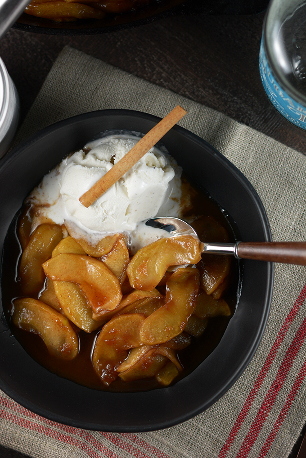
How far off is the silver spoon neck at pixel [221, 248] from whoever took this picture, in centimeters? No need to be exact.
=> 30 centimeters
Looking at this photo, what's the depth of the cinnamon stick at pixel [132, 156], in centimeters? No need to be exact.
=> 31 centimeters
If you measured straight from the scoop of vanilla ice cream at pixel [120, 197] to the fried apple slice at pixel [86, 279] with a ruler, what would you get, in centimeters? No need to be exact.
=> 5 centimeters
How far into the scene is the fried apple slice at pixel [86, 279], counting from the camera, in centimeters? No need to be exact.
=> 32 centimeters
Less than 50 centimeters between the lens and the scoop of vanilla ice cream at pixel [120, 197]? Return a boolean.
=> true
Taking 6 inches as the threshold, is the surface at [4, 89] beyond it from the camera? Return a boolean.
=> true
